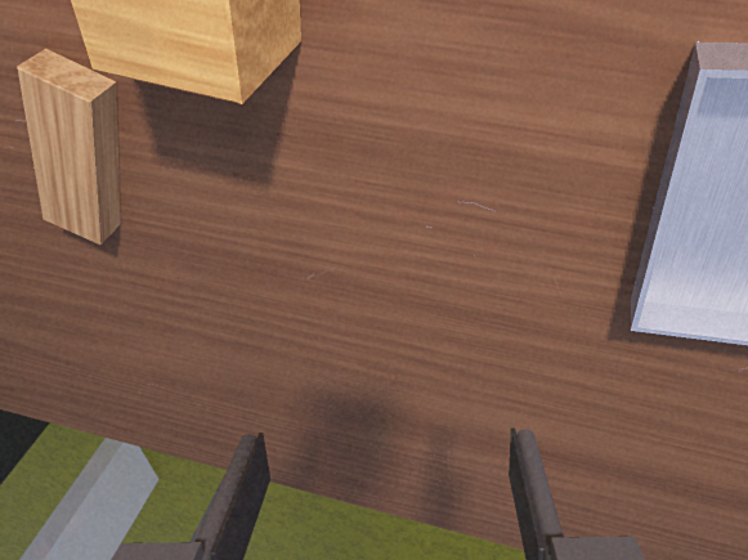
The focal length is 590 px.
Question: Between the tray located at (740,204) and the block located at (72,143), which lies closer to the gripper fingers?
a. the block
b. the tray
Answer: b.

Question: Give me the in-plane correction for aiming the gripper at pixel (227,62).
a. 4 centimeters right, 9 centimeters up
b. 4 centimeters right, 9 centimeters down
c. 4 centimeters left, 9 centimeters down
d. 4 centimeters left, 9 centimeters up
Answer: d.

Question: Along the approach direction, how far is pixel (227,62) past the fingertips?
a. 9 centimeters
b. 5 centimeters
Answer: b.

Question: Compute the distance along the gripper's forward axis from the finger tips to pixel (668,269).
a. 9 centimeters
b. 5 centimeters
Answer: a.

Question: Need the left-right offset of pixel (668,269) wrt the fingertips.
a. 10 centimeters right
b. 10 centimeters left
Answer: a.

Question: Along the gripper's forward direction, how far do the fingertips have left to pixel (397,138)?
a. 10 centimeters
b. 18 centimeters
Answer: a.

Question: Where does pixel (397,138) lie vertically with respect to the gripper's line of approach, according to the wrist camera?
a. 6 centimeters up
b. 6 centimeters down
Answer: a.

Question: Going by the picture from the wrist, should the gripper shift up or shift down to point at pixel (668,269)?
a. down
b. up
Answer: b.

